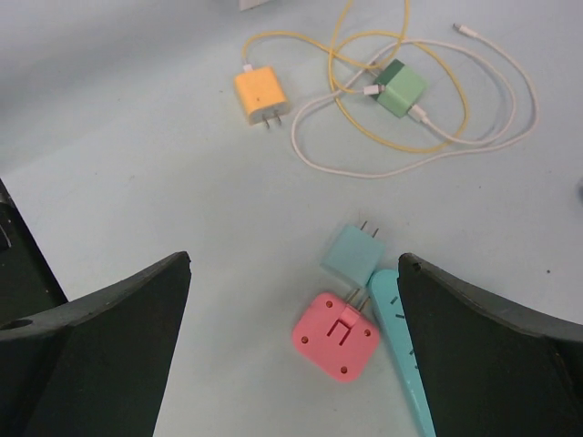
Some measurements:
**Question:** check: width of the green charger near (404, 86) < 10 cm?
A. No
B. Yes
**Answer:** B

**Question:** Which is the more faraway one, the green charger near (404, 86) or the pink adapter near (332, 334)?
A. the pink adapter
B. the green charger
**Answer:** B

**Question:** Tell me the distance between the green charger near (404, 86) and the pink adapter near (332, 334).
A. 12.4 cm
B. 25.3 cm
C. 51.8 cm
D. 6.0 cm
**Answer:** B

